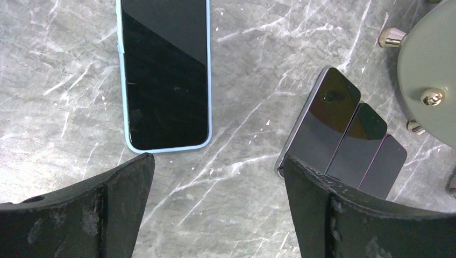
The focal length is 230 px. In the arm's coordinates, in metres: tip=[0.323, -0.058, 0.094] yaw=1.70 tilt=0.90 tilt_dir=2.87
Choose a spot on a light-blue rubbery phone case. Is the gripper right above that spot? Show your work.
Light-blue rubbery phone case: at (178, 149)
Spot straight below the gripper: (187, 143)
Gap right in the picture ≈ -0.009 m
Gap up in the picture ≈ -0.005 m
Picture right, in the arm's axes = (cos(yaw), sin(yaw)) = (cos(1.70), sin(1.70)) = (-0.129, 0.992)
Picture up, in the arm's axes = (-sin(yaw), cos(yaw)) = (-0.992, -0.129)
Move = gap right * picture right + gap up * picture up = -0.009 * (-0.129, 0.992) + (-0.005) * (-0.992, -0.129) = (0.006, -0.008) m
Goal = tip + move = (0.323, -0.058) + (0.006, -0.008) = (0.329, -0.066) m
Length of the move = sqrt(0.006^2 + (-0.008)^2) = 0.010 m
Lined up (within 0.02 m)? 0.010 < 0.02, so yes
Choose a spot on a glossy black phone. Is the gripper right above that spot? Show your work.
Glossy black phone: at (368, 127)
Spot straight below the gripper: (187, 143)
Gap right in the picture ≈ 0.251 m
Gap up in the picture ≈ 0.009 m
Picture right, in the arm's axes = (cos(yaw), sin(yaw)) = (cos(1.70), sin(1.70)) = (-0.129, 0.992)
Picture up, in the arm's axes = (-sin(yaw), cos(yaw)) = (-0.992, -0.129)
Move = gap right * picture right + gap up * picture up = 0.251 * (-0.129, 0.992) + 0.009 * (-0.992, -0.129) = (-0.041, 0.248) m
Goal = tip + move = (0.323, -0.058) + (-0.041, 0.248) = (0.282, 0.190) m
Length of the move = sqrt((-0.041)^2 + 0.248^2) = 0.251 m
Lined up (within 0.02 m)? 0.251 >= 0.02, so no
